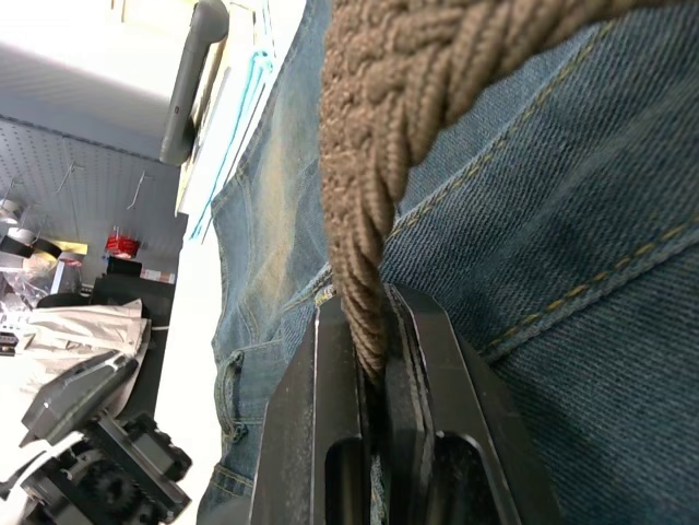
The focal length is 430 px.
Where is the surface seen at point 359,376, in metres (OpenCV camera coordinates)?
(0.002, 0.018, 0.065)

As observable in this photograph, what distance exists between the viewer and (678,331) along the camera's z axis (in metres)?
0.068

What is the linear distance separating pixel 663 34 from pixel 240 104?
46.5 cm

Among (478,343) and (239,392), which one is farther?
(239,392)

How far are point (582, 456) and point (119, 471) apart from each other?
7.27 inches

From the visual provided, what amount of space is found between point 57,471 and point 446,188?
184mm

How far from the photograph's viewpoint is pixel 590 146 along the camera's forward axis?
8.5 cm

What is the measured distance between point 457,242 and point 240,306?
0.724ft

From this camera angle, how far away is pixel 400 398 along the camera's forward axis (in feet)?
0.200

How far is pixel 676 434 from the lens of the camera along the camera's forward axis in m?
0.066

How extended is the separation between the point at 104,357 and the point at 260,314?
0.287 ft

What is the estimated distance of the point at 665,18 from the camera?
7.6 centimetres

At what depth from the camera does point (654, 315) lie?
0.071 metres

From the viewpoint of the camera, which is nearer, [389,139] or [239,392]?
[389,139]

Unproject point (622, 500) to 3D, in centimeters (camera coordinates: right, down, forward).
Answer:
(4.7, 4.1, 7.1)

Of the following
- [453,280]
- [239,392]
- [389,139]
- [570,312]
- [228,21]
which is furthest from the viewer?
[228,21]

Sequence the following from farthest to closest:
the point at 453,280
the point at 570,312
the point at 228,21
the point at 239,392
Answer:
the point at 228,21 > the point at 239,392 > the point at 453,280 > the point at 570,312

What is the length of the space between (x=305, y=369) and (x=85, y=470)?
0.164 metres

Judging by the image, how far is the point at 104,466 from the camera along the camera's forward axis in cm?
17.9

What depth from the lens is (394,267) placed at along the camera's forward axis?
113 millimetres

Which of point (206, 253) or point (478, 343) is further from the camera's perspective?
point (206, 253)

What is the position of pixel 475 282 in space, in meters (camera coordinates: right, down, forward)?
(0.030, 0.006, 0.100)

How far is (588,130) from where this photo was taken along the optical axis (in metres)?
0.086
